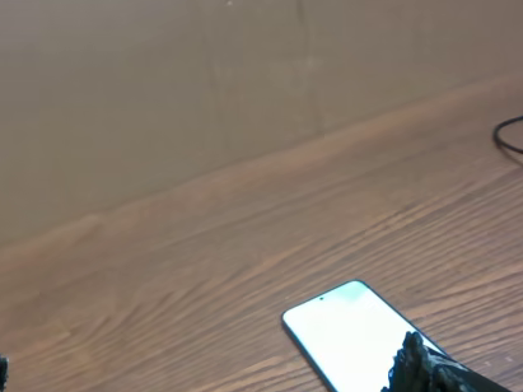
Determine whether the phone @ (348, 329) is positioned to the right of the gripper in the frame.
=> yes
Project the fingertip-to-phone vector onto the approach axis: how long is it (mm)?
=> 161 mm
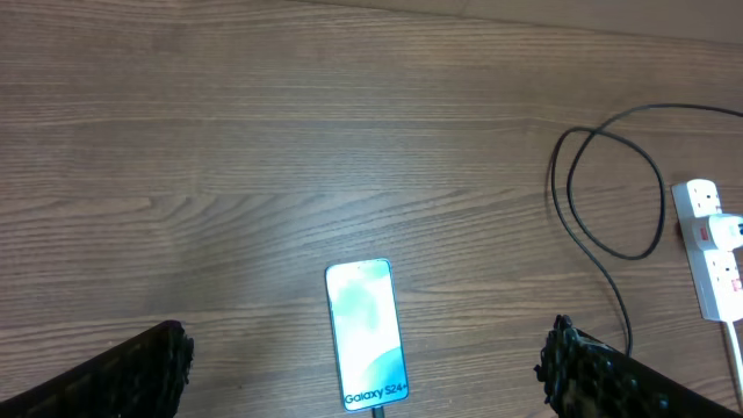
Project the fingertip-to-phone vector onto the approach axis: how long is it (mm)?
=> 230 mm
